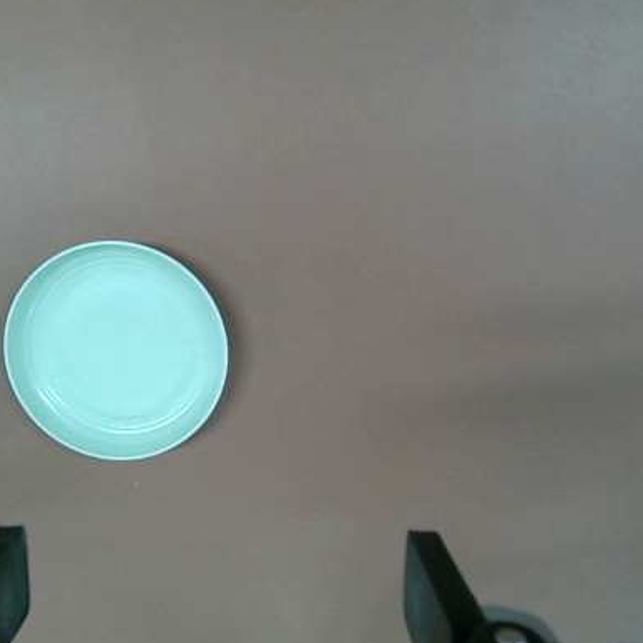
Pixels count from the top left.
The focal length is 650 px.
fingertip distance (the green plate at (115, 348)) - 43.9cm
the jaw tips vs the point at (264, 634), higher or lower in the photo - higher
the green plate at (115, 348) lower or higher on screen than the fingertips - higher
